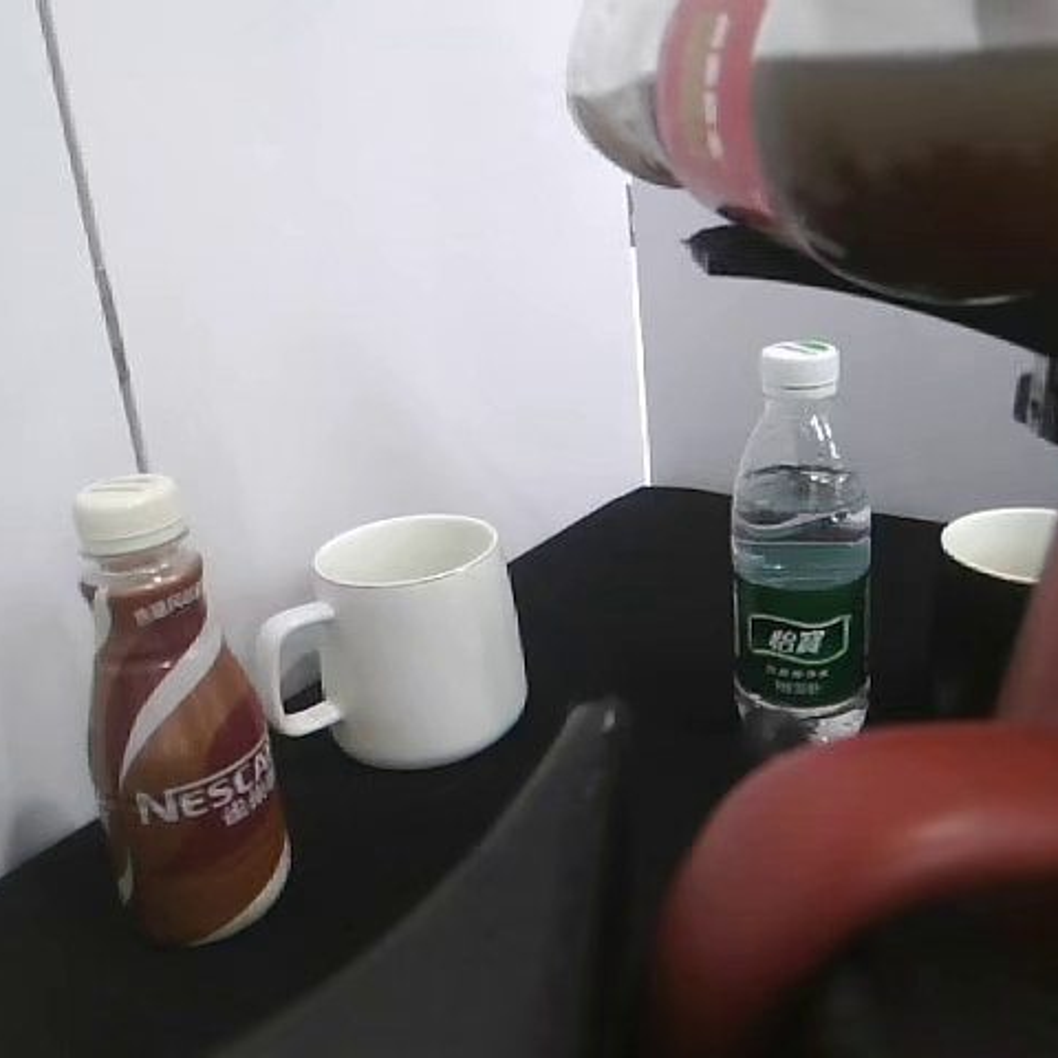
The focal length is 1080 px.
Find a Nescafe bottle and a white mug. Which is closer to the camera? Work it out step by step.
Nescafe bottle: pixel (173, 728), depth ~ 36.0 cm
White mug: pixel (415, 640), depth ~ 46.4 cm
Comparison: 36.0 < 46.4
Closer to the camera: Nescafe bottle
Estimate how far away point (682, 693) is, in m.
0.528
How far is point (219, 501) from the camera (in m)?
0.499
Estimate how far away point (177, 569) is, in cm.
36.1
